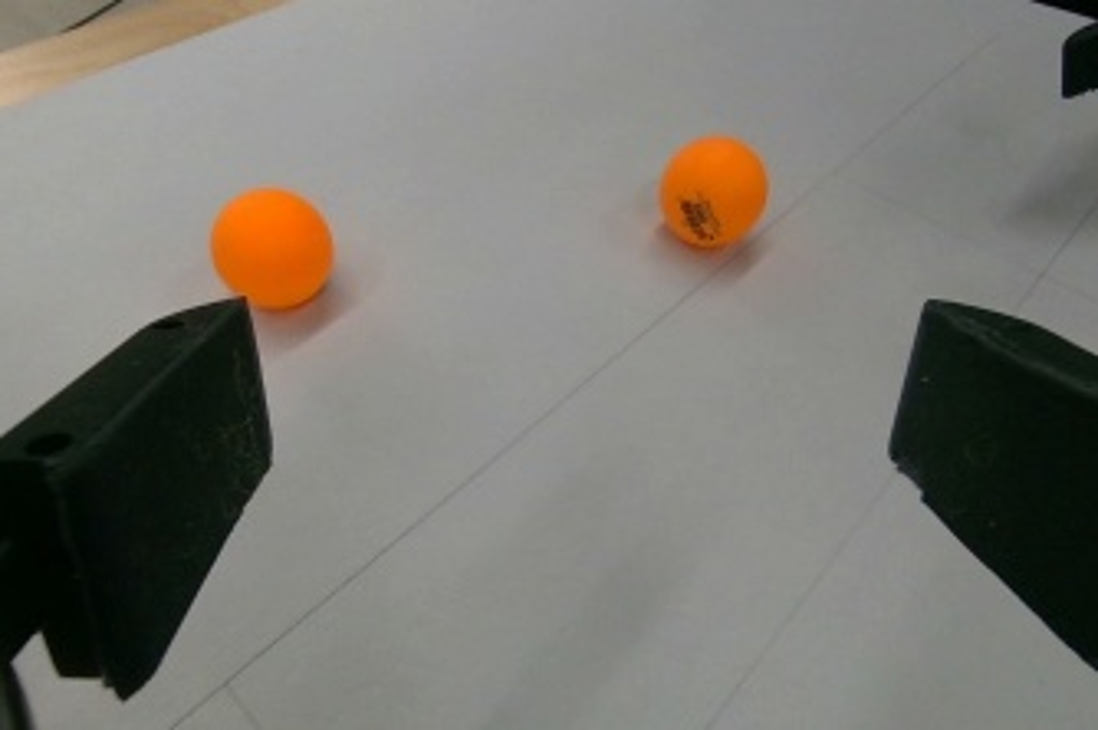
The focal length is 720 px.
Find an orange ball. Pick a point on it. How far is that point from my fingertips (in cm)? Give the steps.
Where the fingertips would meet: pixel (566, 364), depth ≈ 10.8 cm
Orange ball: pixel (271, 238), depth ≈ 22.9 cm
Forward = object depth − fingertip depth = 22.9 − 10.8 = 12.1 cm
Right of the fingertips ≈ -9.0 cm
Down from the fingertips ≈ -4.6 cm
Total distance = √(forward² + right² + down²) = √(12.1² + (-9.0)² + (-4.6)²) = 15.8 cm
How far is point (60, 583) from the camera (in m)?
0.064
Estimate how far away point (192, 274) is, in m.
0.262
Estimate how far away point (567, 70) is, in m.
0.364
